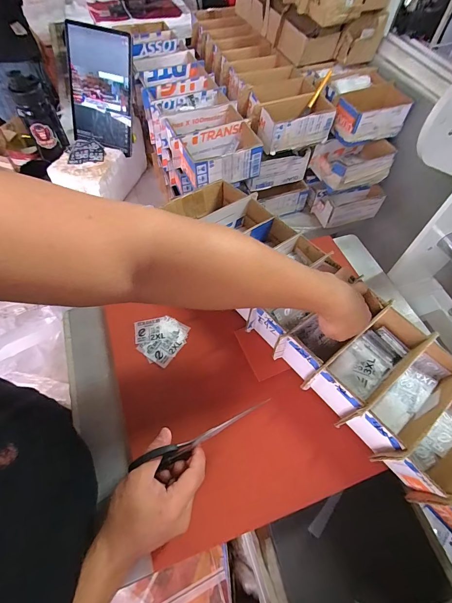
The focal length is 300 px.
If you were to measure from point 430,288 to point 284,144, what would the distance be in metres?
0.479

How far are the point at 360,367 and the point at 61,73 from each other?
1689 millimetres

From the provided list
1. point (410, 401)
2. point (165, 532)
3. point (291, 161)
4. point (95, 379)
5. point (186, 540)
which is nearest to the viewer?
point (165, 532)

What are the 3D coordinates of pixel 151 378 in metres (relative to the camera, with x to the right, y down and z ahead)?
(-0.114, 0.117, 0.468)

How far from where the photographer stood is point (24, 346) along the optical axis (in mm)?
754

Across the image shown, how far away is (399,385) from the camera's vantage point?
17.14 inches

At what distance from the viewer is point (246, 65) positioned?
2.555 ft

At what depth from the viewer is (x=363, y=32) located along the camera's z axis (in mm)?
722

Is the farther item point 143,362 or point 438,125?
point 143,362

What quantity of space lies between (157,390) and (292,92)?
2.484 ft

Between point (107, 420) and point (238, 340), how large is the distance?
22.8 cm

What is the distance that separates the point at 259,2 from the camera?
33.82 inches

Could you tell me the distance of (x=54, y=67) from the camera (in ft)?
4.513

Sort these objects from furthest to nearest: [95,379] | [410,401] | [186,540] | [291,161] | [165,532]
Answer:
[291,161], [95,379], [410,401], [186,540], [165,532]

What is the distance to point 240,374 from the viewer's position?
46.4 cm

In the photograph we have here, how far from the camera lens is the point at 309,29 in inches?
30.45

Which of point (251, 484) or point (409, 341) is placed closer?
point (251, 484)

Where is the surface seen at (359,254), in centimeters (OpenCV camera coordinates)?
(27.2, -9.6, 62.0)

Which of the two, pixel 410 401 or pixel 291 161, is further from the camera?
pixel 291 161

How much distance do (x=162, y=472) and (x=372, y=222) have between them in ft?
2.655

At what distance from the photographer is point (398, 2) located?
28.23 inches

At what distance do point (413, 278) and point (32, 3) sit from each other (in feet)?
8.735

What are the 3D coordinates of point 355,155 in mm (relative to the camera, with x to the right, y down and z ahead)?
(348, -393, 820)
